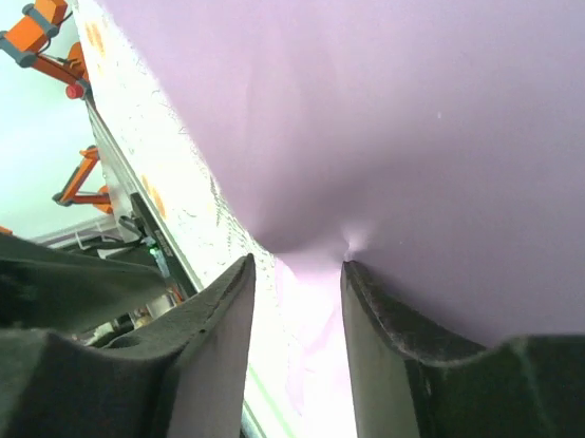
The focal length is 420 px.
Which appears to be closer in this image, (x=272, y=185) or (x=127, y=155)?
(x=272, y=185)

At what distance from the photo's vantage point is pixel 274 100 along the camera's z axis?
7.00 inches

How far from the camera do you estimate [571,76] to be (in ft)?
0.254

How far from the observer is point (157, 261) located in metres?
0.502

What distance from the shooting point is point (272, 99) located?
17.8 centimetres

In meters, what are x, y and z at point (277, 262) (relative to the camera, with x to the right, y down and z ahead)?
(-0.009, 0.025, 0.239)

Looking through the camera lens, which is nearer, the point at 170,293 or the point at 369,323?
the point at 369,323

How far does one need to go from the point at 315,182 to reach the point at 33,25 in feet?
1.878

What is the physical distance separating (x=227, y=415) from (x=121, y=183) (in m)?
0.599

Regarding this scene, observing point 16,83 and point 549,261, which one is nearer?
point 549,261

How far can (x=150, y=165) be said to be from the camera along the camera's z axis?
43.5cm

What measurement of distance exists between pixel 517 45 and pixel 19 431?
100mm

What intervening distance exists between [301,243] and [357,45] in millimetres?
100

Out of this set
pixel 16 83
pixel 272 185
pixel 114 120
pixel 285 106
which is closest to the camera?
pixel 285 106

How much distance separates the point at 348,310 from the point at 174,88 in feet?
0.758

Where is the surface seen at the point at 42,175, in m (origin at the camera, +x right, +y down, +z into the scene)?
(-0.423, -0.073, 0.707)

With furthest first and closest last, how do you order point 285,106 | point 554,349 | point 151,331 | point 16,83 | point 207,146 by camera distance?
1. point 16,83
2. point 207,146
3. point 285,106
4. point 151,331
5. point 554,349

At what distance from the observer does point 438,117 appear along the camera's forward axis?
0.106 m

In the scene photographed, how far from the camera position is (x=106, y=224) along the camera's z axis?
82.6cm

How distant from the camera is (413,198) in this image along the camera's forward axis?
0.406ft

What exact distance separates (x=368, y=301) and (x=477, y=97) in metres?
0.054

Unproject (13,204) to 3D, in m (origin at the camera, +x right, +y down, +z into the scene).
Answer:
(-0.475, -0.025, 0.711)

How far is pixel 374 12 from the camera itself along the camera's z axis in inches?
4.49
